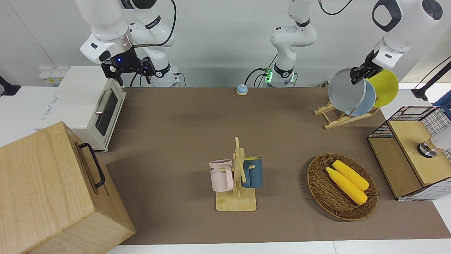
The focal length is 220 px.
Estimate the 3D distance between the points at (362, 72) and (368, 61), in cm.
5.3
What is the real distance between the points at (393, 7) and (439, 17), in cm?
12.0
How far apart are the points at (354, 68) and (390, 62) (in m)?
0.14
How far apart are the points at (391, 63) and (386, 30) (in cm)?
10.9
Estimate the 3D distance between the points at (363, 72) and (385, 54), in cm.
13.1
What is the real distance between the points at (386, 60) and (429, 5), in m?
0.17
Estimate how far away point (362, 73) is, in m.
0.86
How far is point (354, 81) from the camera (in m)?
0.91
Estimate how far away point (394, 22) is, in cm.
67.2
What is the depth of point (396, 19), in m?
0.66
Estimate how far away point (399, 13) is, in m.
0.66
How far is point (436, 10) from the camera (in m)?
0.61
